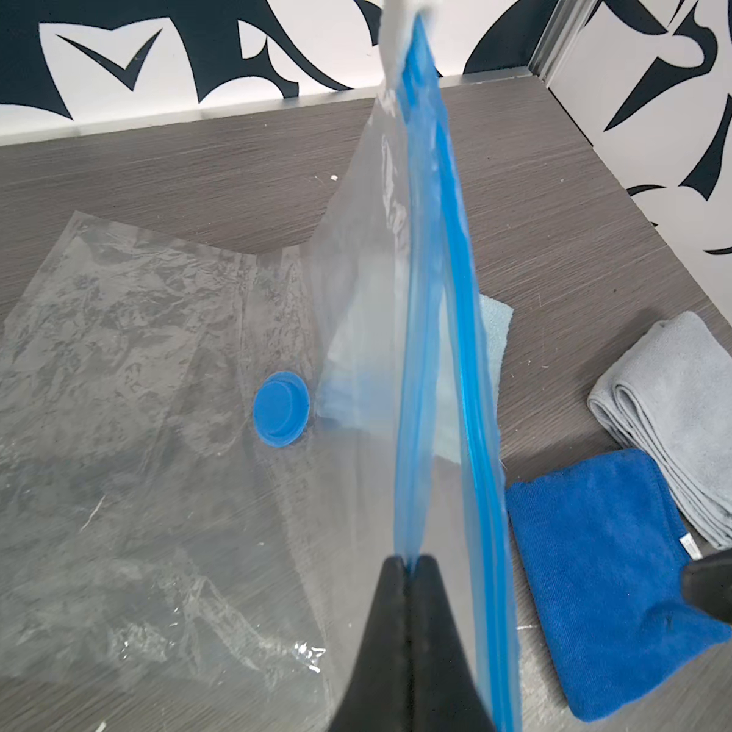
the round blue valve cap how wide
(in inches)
1.7 inches

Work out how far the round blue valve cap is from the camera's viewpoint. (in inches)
12.2 inches

